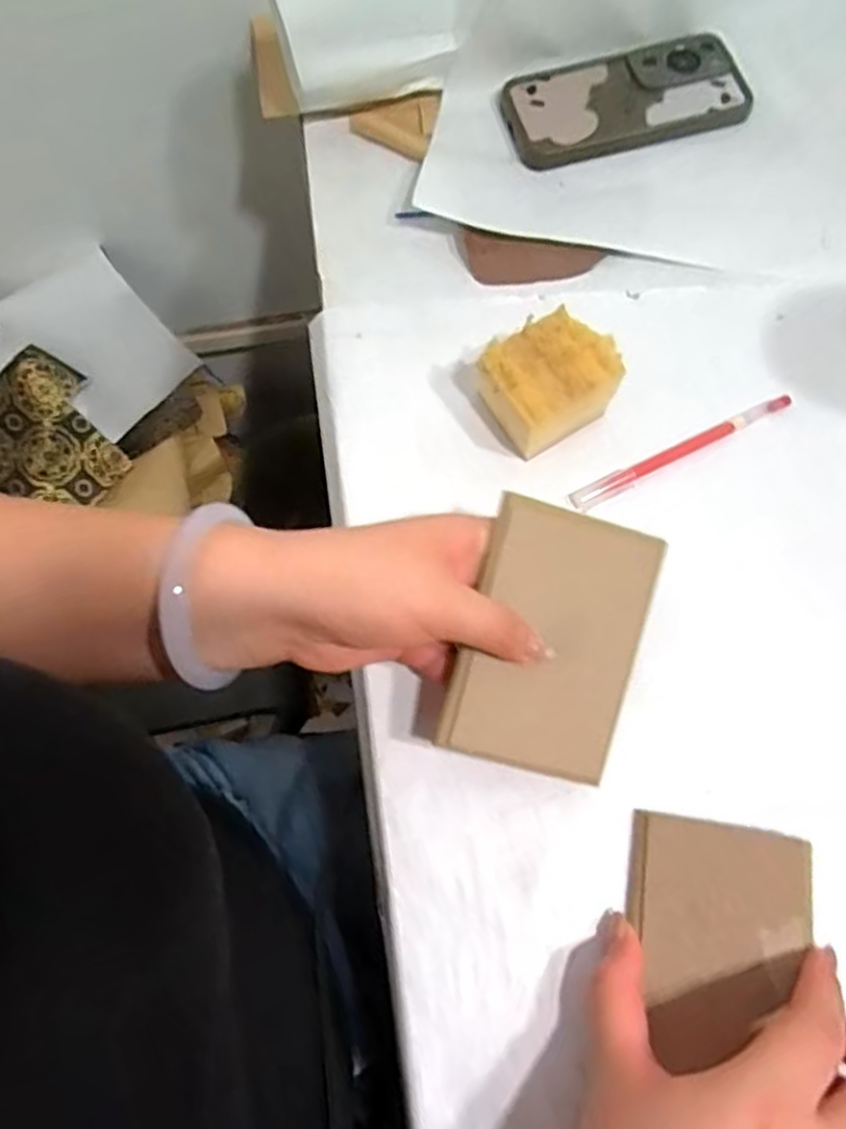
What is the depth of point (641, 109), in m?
0.51
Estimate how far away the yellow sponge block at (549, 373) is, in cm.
41.6
